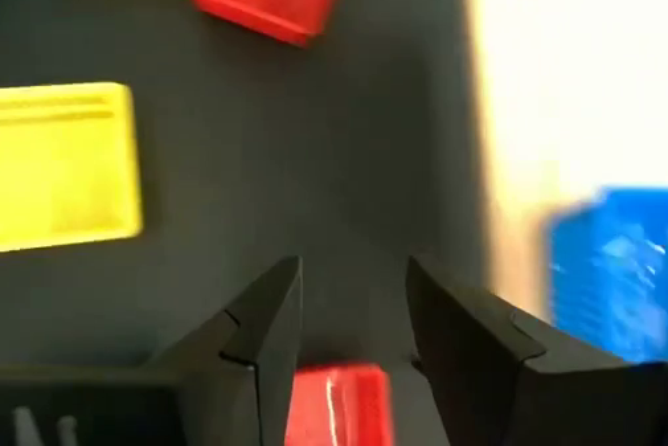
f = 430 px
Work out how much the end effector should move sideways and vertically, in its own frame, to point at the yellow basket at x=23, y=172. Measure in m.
Left: 0.259 m, then down: 0.042 m

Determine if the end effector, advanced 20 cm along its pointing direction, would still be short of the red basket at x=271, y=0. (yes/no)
Yes

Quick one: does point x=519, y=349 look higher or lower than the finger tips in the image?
Lower

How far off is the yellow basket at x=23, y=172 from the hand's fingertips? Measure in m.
Roughly 0.358 m

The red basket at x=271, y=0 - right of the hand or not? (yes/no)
No

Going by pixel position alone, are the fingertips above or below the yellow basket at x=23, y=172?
Below

